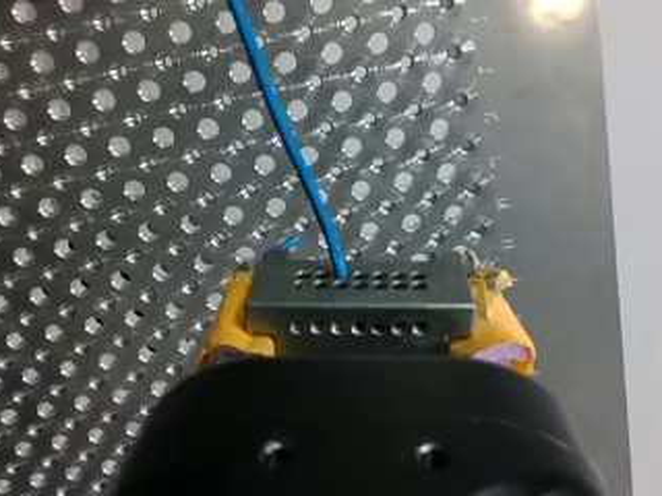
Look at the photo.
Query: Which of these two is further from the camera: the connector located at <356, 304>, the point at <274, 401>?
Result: The connector located at <356, 304> is more distant.
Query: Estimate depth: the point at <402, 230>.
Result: I'd estimate 11.4 inches.
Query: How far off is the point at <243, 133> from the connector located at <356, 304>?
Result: That's roughly 7.0 inches.
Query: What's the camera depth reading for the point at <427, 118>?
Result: It's about 10.8 inches away.
